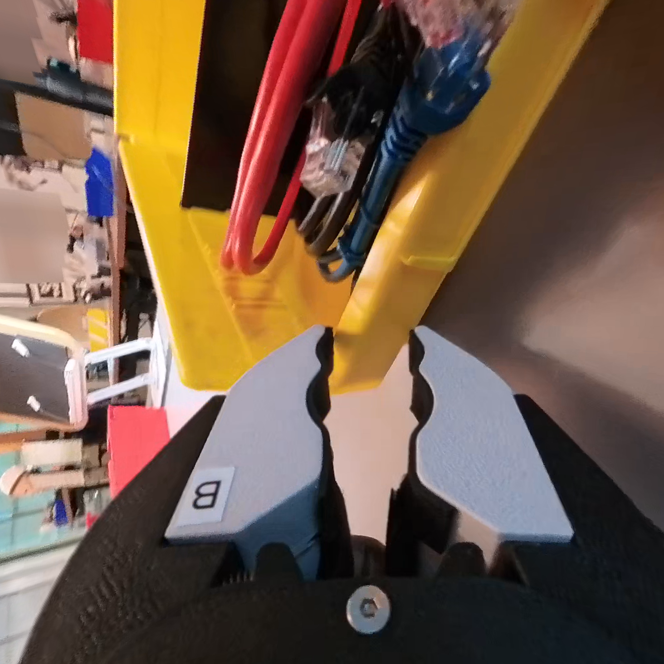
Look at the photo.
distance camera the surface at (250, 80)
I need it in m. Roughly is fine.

Around 0.20 metres.

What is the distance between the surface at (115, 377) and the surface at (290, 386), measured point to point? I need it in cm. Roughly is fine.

Around 292 centimetres.

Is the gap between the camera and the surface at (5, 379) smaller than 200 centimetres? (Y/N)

Y.

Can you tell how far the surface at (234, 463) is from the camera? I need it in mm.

Around 76 millimetres.

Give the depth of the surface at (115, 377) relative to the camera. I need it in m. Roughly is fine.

Around 2.63 metres.

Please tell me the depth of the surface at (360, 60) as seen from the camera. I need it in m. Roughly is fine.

Around 0.09 metres.

